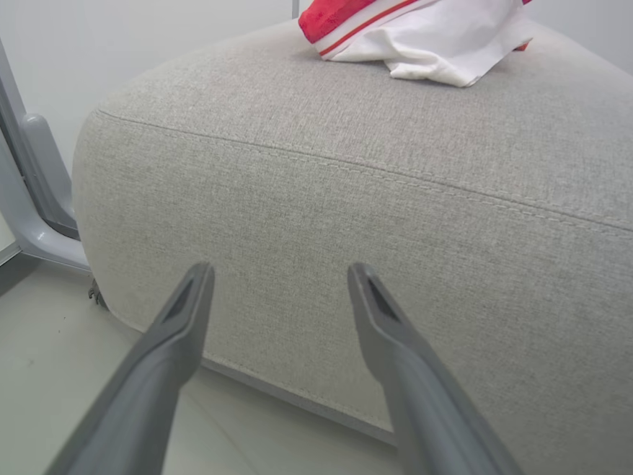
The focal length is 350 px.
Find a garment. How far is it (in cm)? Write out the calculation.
Position in the image: (440, 40)
Opposite edges: (311, 43), (524, 43)
Apparent size = 524 - 311 = 213 px
Actual size ~ 16.1 cm
Distance = focal length * actual size / apparent size = 350 * 16.1 / 213 = 26.5 cm
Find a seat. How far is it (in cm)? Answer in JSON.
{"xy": [537, 199], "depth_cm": 18.9}
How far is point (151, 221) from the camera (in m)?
0.267
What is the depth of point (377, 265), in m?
0.214
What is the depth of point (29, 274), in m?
0.582
